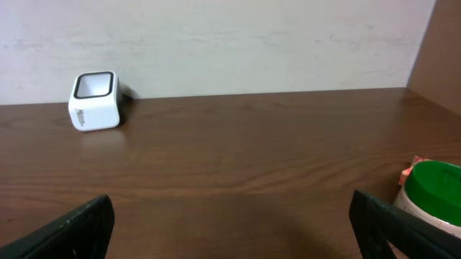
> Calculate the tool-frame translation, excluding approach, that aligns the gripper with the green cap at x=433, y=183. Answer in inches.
right 7.9 inches, down 2.8 inches
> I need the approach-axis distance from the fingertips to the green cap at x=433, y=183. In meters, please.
0.113 meters
